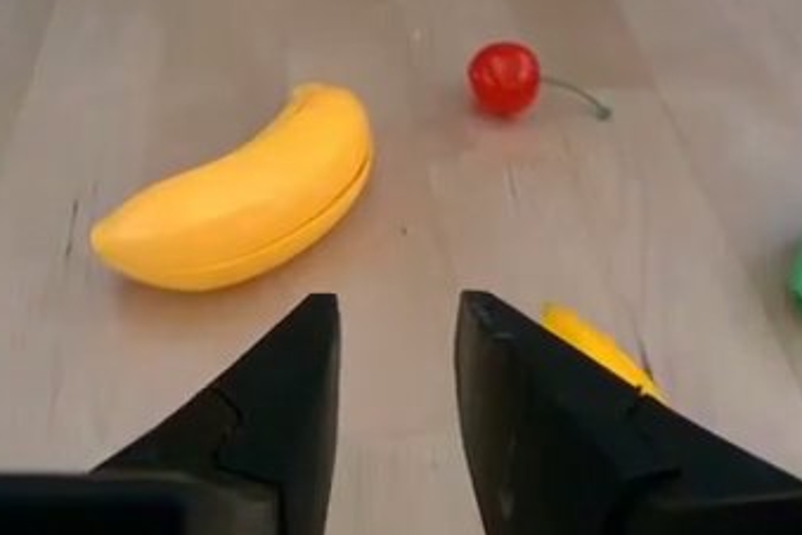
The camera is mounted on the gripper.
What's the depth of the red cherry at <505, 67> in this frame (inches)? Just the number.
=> 10.4
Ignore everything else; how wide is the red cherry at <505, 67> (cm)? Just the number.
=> 2.4
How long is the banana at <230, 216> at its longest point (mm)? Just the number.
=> 81
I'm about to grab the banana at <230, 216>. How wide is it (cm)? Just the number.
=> 3.4
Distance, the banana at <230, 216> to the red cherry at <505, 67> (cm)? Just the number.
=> 11.7
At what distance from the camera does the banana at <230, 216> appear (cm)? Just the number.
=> 20.4
